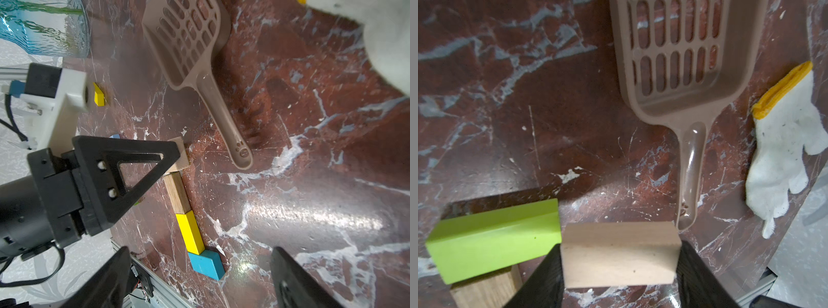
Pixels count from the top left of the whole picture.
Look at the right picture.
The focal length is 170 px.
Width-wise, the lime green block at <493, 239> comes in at 3.3 cm.
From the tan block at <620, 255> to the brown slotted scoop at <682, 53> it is 11.6 cm.
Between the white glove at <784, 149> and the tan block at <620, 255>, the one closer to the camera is the tan block.
